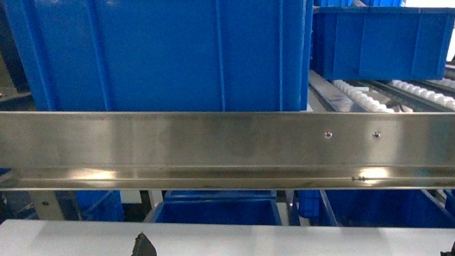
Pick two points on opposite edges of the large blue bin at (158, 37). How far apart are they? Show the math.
Physical size ~ 32.2 cm
Opposite edges: (14, 37), (306, 37)
Size in the image = 306 - 14 = 292 px
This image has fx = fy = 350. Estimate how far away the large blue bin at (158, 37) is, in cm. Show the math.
Depth = focal length * physical size / size in the image = 350 * 32.2 / 292 = 38.6 cm
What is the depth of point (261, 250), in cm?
47.4
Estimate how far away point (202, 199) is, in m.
1.08
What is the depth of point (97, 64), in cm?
38.1
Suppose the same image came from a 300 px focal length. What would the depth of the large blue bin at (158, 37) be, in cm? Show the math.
Depth = focal length * physical size / size in the image = 300 * 32.2 / 292 = 33.1 cm
